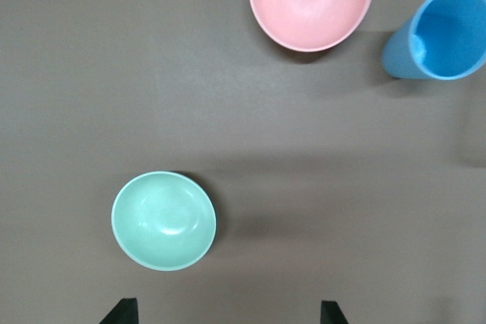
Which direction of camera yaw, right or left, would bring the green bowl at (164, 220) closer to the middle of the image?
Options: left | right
left
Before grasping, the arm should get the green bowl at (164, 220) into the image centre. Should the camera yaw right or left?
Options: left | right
left
